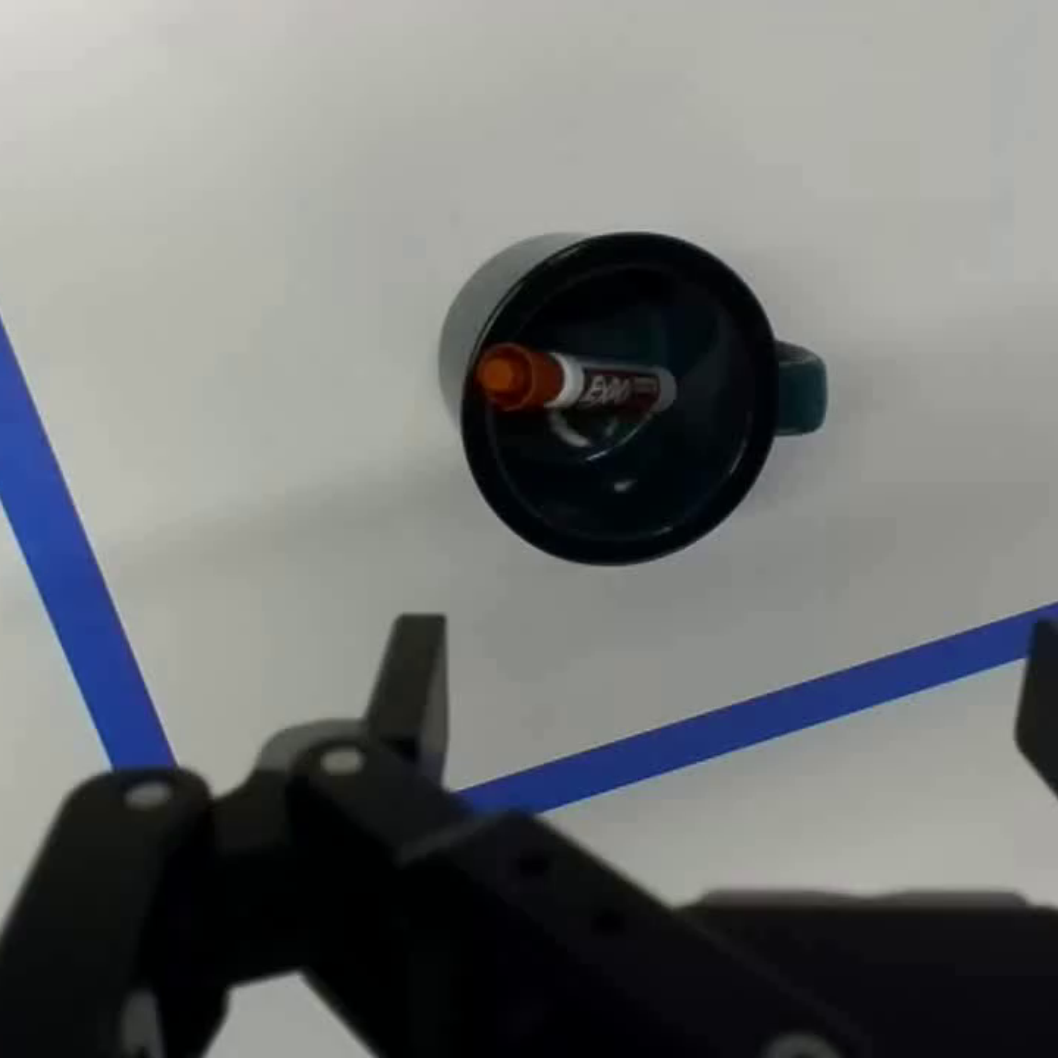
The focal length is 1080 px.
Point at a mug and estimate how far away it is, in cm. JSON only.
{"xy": [609, 482], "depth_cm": 39.5}
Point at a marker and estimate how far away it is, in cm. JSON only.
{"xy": [529, 379], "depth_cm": 30.4}
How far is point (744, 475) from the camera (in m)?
0.348
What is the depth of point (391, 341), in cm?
39.7
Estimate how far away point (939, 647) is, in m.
0.491
